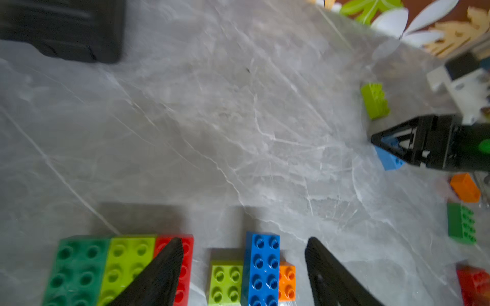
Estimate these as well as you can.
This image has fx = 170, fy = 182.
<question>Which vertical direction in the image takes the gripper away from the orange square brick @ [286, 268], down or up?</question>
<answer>up</answer>
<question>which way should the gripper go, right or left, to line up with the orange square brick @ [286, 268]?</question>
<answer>right</answer>
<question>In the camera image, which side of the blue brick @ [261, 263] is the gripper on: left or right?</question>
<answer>left</answer>
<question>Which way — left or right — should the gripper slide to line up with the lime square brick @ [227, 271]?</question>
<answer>left</answer>
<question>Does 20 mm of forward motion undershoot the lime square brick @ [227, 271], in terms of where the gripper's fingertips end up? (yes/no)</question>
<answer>Yes.</answer>
